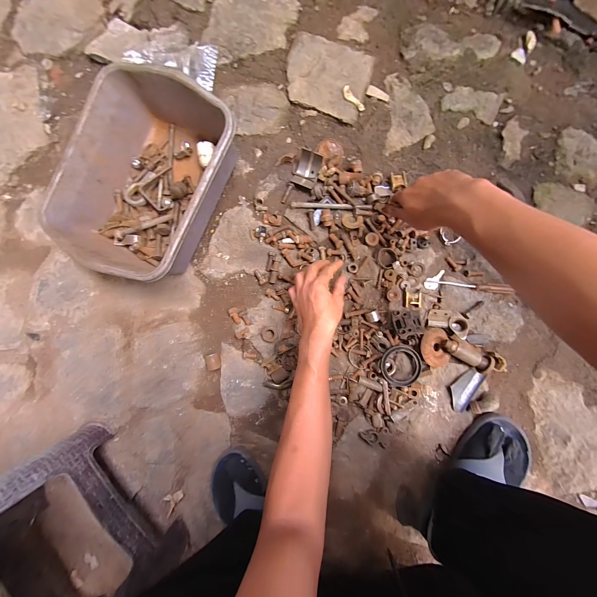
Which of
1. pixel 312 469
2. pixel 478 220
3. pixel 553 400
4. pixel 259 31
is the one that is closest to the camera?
pixel 478 220

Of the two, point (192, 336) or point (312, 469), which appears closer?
point (312, 469)

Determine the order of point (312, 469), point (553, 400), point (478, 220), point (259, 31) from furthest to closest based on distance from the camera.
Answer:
point (259, 31) > point (553, 400) > point (312, 469) > point (478, 220)

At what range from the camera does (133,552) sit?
0.412 m

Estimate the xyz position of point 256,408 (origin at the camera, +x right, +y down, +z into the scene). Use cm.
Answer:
(-8.3, 22.0, 50.9)

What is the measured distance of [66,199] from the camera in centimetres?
45.7

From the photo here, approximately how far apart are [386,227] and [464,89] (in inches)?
11.76

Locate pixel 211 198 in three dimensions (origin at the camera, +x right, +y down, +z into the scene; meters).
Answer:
(-0.172, -0.199, 0.504)

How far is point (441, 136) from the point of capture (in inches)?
19.37

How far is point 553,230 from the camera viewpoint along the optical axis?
194 millimetres

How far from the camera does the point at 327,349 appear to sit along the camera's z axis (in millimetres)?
368

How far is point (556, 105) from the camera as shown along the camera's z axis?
0.481 metres

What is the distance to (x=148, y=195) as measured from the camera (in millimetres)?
521

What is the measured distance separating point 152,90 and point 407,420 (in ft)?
2.472

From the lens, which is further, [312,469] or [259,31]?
[259,31]

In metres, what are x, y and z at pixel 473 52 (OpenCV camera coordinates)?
(0.339, -0.475, 0.491)

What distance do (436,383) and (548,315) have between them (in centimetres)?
32.8

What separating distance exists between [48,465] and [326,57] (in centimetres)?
88.6

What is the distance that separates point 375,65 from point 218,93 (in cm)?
32.7

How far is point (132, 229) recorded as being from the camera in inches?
19.93

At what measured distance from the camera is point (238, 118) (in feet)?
1.719

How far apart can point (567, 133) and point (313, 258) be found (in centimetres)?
51.9

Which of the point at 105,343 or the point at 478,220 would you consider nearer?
the point at 478,220
